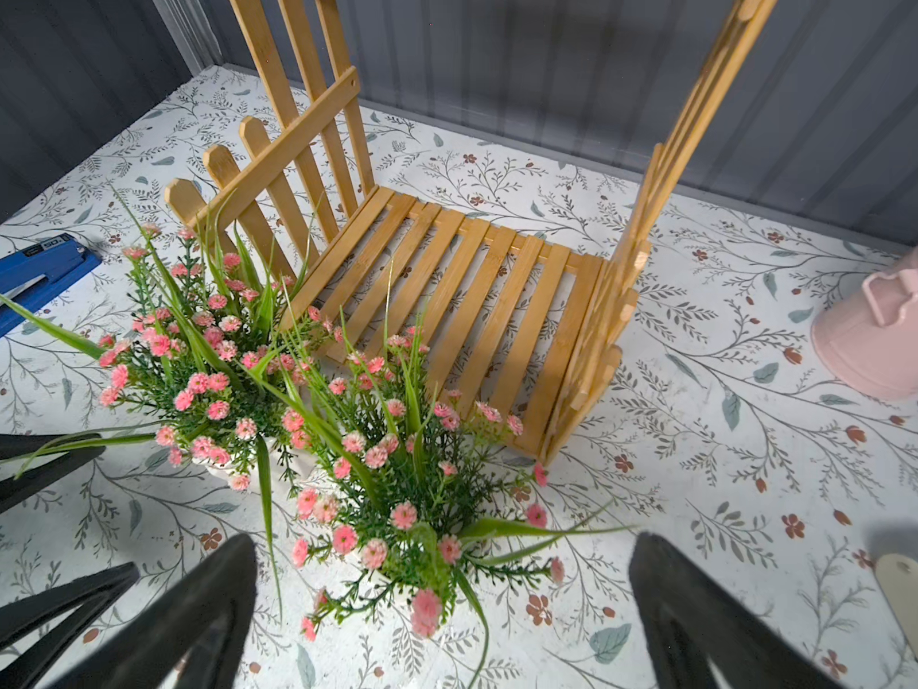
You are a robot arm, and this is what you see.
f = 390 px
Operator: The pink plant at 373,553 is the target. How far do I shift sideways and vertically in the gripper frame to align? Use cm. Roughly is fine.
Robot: 3 cm left, then 6 cm down
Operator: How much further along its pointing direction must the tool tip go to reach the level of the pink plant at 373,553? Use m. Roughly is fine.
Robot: Approx. 0.04 m
